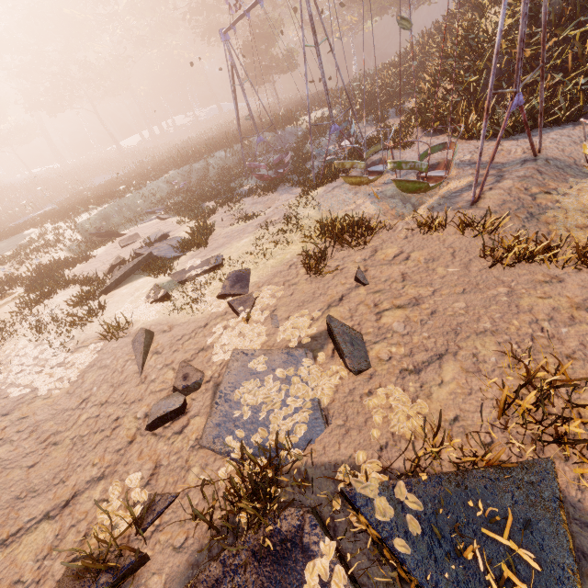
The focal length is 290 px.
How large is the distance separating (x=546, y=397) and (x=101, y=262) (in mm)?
14521

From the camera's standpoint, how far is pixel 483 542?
224 cm

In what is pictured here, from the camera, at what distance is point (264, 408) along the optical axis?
4.02m

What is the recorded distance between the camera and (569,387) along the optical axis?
2861 mm

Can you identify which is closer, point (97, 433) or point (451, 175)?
point (97, 433)

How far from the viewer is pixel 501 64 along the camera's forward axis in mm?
10930

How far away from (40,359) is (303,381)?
6.61 m

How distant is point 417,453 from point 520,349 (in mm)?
1888

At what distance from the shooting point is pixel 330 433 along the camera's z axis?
11.7 feet

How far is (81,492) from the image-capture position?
398 cm

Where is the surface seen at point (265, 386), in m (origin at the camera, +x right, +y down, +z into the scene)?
(-0.41, 1.34, 4.27)

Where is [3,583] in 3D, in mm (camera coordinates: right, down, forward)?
(-3280, 3270, 3316)

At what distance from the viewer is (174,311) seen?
7.13 metres

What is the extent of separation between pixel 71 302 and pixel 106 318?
237 centimetres

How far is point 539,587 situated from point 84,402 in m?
6.59

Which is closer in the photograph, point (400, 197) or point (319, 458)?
point (319, 458)

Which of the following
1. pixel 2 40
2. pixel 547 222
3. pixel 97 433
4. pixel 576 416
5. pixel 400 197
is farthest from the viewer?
pixel 2 40

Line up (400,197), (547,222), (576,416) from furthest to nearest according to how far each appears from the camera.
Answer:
(400,197) → (547,222) → (576,416)

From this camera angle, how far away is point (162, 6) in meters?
50.2

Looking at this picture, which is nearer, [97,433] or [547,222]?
[97,433]

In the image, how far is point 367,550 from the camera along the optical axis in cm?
261

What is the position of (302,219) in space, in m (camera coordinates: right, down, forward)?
(0.28, -2.37, 9.30)

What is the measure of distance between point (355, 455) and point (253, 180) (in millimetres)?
15170
